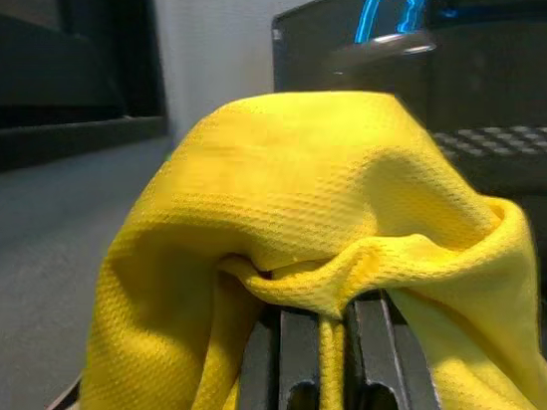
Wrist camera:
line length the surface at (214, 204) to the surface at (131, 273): 28 millimeters
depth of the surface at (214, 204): 80 millimeters
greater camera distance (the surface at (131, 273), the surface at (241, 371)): The surface at (131, 273)
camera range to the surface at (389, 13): 377 millimeters
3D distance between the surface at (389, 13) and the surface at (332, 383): 382 millimeters
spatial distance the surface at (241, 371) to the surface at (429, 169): 63 millimeters
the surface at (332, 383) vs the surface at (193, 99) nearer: The surface at (332, 383)
